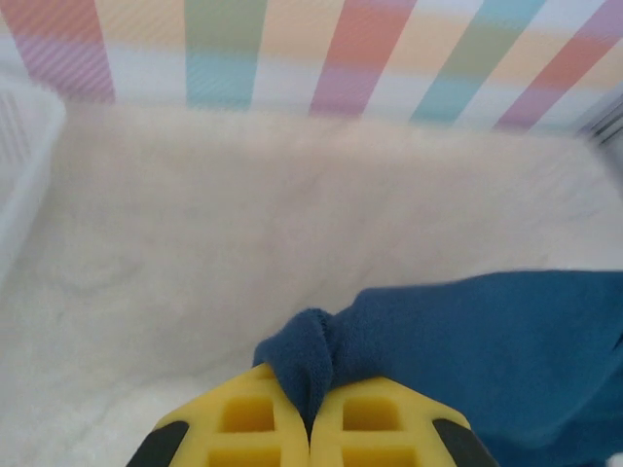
- closest to cam between point 449,200 and point 66,86? Tell me briefly.
- Should be point 66,86.
- Depth reading at point 535,170 (meters)? Tell me briefly.
- 0.633 metres from the camera.
- depth from camera for point 335,118
I need it in meters. Tell me briefly.
- 0.572 metres.
- Find the real distance, not the image one, between point 166,53 and point 213,135. I need it in meters. Tell me briefly.
- About 0.107 metres apart.
- Point 66,86 to point 535,170, how far (meters)? Answer in a sentence.
- I get 0.701 metres.
